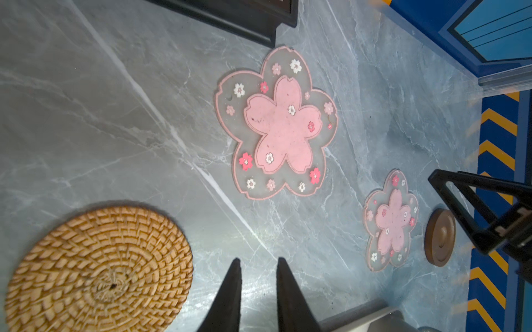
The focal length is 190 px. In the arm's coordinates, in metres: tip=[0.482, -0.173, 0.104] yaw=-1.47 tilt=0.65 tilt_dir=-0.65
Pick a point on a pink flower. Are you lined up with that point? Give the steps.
Pink flower: at (278, 123)
Going straight down, the gripper lands at: (213, 221)
Offset right in the image: about 0.068 m
Offset up in the image: about 0.089 m
Image right, in the arm's axes = (cos(yaw), sin(yaw)) = (cos(-1.47), sin(-1.47)) = (0.101, -0.995)
Image up, in the arm's axes = (-sin(yaw), cos(yaw)) = (0.995, 0.101)
Move = offset right * image right + offset up * image up = 0.068 * (0.101, -0.995) + 0.089 * (0.995, 0.101) = (0.095, -0.059) m
Goal = tip + move = (0.482, -0.173) + (0.095, -0.059) = (0.577, -0.232) m
Distance to move = sqrt(0.095^2 + (-0.059)^2) = 0.112 m
Lined up (within 0.02 m)? 0.112 >= 0.02, so no
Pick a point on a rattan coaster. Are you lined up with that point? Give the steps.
Rattan coaster: at (97, 270)
Going straight down, the gripper lands at: (213, 221)
Offset right in the image: about -0.081 m
Offset up in the image: about -0.020 m
Image right, in the arm's axes = (cos(yaw), sin(yaw)) = (cos(-1.47), sin(-1.47)) = (0.101, -0.995)
Image up, in the arm's axes = (-sin(yaw), cos(yaw)) = (0.995, 0.101)
Move = offset right * image right + offset up * image up = -0.081 * (0.101, -0.995) + (-0.020) * (0.995, 0.101) = (-0.028, 0.079) m
Goal = tip + move = (0.482, -0.173) + (-0.028, 0.079) = (0.454, -0.094) m
Distance to move = sqrt((-0.028)^2 + 0.079^2) = 0.084 m
Lined up (within 0.02 m)? 0.084 >= 0.02, so no
